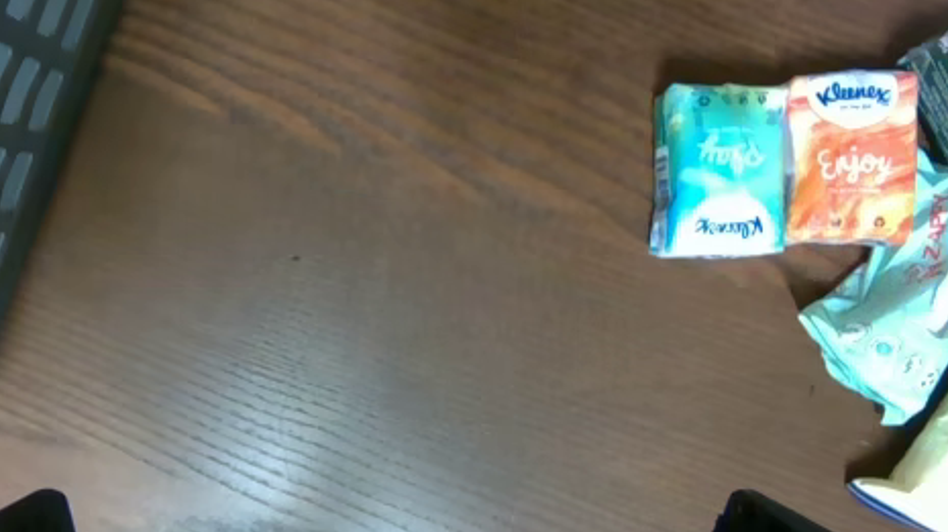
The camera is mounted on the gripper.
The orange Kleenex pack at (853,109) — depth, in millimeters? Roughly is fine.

280 millimeters.

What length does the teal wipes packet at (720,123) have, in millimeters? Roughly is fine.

73 millimeters.

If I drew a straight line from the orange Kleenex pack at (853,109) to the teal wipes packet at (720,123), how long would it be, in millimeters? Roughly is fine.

57 millimeters.

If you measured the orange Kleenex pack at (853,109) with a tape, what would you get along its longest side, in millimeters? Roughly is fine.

73 millimeters.

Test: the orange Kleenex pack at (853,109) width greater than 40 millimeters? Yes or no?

Yes.

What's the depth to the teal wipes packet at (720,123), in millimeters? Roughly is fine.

282 millimeters.

